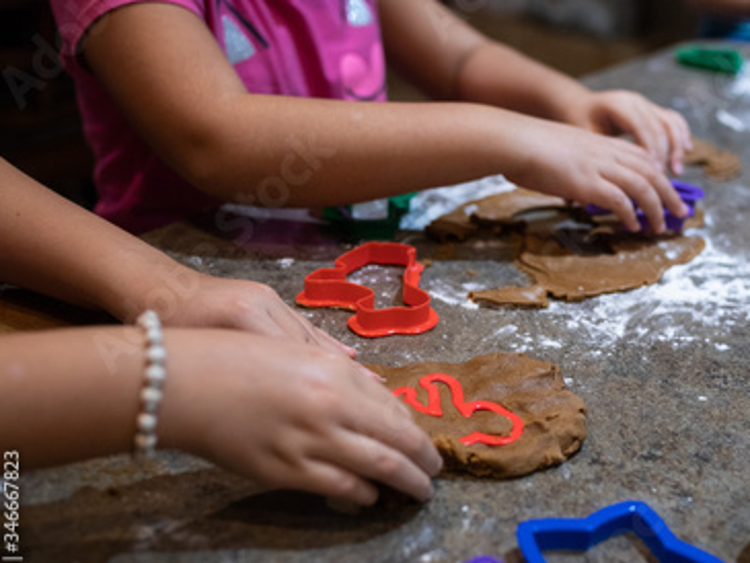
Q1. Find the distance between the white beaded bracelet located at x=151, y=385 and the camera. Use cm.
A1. That's 47.9 centimetres.

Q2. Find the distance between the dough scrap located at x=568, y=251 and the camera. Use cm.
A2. That's 73.5 centimetres.

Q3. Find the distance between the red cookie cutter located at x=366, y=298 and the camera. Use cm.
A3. That's 64.9 centimetres.

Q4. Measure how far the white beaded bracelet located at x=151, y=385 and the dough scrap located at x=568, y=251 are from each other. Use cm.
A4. I'd say 32.1 centimetres.

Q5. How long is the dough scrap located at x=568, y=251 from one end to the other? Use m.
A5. Approximately 0.161 metres.

